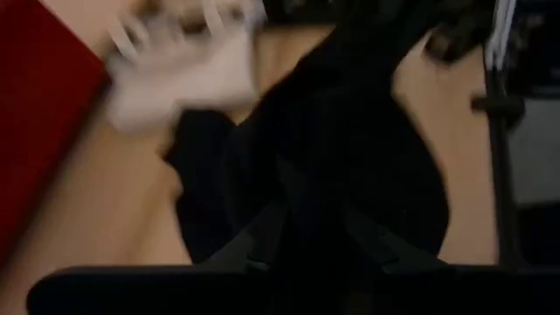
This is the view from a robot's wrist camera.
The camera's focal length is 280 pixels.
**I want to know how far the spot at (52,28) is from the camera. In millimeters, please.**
Depth: 513 millimeters.

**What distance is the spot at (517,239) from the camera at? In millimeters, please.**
Maybe 308 millimeters.

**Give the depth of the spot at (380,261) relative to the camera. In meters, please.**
About 0.06 meters from the camera.

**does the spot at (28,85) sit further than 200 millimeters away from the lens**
yes

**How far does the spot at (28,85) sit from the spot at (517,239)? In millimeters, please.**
It's about 743 millimeters.

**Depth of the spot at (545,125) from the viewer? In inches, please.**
I'd say 14 inches.

